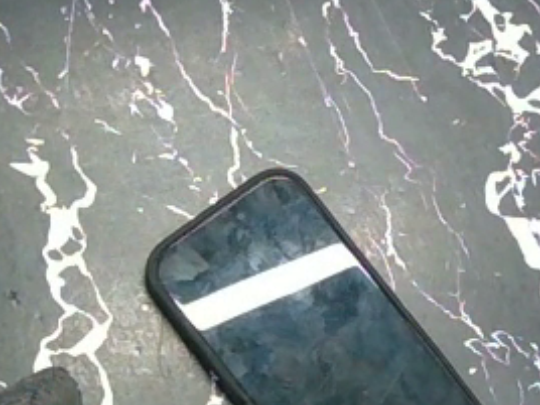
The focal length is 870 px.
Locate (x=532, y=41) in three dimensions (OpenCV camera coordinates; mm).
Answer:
(125, -76, 410)

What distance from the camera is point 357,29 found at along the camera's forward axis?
395mm

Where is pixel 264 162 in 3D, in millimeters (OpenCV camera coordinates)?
(-1, -16, 369)

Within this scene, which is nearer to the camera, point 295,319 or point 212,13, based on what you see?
point 295,319

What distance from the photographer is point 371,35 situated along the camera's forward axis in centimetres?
39.5

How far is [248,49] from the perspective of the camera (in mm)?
383

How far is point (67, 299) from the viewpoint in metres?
0.338

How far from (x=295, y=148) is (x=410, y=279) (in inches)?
2.89

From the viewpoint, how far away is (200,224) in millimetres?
346

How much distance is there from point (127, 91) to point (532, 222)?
0.600 feet

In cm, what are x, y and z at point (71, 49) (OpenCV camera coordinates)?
(-7.9, -6.1, 36.9)

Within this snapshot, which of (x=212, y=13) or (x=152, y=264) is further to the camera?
(x=212, y=13)

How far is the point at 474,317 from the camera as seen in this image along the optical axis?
0.363m

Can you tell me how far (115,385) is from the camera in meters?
0.331

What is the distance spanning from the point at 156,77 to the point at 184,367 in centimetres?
12.0

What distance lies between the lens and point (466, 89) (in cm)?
39.6

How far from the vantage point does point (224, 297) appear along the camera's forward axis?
33.7 centimetres

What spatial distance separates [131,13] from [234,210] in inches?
3.82

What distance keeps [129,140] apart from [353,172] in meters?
0.093

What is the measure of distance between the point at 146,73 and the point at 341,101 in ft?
0.272

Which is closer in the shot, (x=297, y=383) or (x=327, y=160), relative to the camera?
(x=297, y=383)
